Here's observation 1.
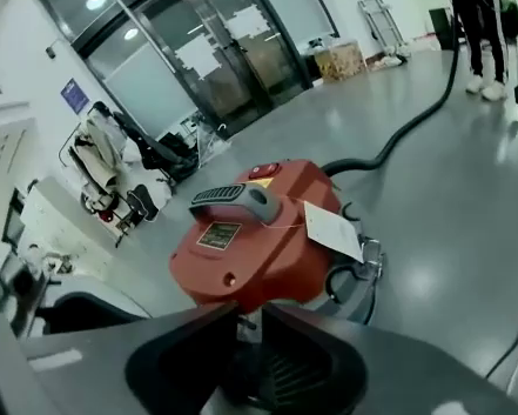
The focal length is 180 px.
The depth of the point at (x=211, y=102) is 6.7 ft.
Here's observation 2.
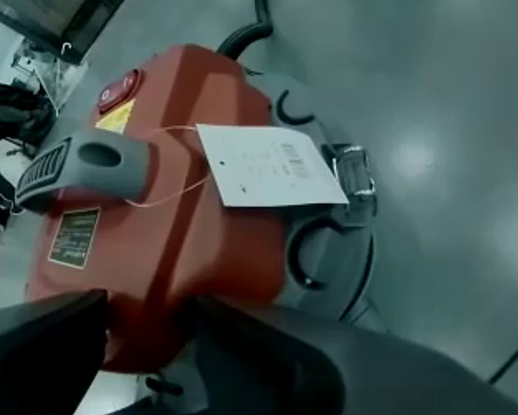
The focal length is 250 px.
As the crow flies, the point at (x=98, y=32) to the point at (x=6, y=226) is 6.9 ft.
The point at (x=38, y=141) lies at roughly 4.8 ft from the camera.
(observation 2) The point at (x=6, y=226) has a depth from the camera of 5.2 ft.
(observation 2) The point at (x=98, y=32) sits 4.9 ft from the camera.
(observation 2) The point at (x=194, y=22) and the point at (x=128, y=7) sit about 3.5 ft from each other.
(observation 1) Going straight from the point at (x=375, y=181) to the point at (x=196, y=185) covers 5.3 ft.
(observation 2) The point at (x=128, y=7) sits 4.3 ft from the camera.
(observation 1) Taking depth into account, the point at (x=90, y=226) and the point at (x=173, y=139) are 6.2 ft apart.
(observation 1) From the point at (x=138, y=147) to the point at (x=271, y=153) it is 5.2 ft.
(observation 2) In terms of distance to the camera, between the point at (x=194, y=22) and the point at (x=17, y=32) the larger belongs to the point at (x=17, y=32).
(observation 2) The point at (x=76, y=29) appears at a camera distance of 4.5 ft.
